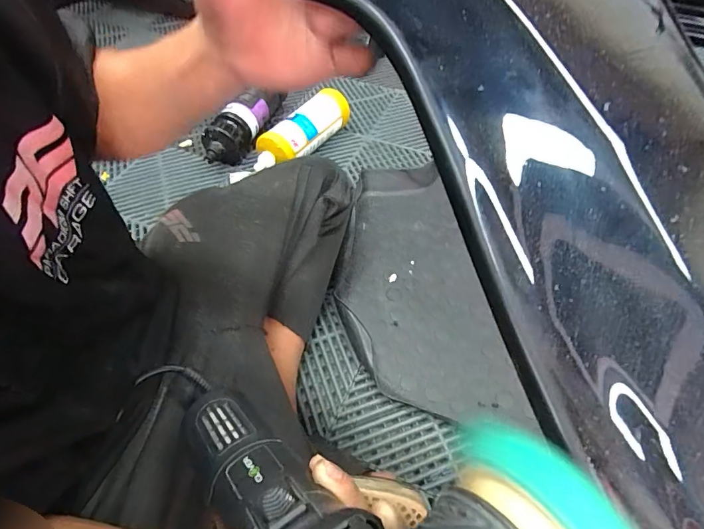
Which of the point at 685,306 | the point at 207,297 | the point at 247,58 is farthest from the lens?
the point at 207,297

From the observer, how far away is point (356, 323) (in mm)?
596

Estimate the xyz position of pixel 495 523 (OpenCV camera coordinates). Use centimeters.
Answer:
(5.8, 10.4, 17.6)

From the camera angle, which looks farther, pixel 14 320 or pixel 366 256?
pixel 366 256

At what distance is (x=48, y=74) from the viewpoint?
27.0 centimetres

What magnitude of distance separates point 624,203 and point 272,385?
357 mm

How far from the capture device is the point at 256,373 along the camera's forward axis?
44.9cm

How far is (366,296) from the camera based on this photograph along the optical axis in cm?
65.8

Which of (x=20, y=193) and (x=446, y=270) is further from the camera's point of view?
(x=446, y=270)

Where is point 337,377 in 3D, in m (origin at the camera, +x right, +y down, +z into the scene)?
(-0.020, 0.155, 0.597)

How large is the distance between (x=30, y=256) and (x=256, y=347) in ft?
0.807

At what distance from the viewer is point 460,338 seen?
60.9 cm

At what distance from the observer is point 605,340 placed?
0.186 m

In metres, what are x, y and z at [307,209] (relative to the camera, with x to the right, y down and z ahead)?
(-0.059, -0.075, 0.588)

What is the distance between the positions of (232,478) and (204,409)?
0.084 m

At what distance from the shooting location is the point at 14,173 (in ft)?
0.801

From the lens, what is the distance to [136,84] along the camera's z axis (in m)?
0.365

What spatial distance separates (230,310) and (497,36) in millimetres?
380

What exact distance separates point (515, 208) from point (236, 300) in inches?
14.31

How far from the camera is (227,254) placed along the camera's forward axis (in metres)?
0.533

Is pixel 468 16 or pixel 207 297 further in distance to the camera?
pixel 207 297

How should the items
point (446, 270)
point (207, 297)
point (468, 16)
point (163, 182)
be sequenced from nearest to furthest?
point (468, 16) → point (207, 297) → point (446, 270) → point (163, 182)

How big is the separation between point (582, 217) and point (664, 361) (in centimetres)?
6.7
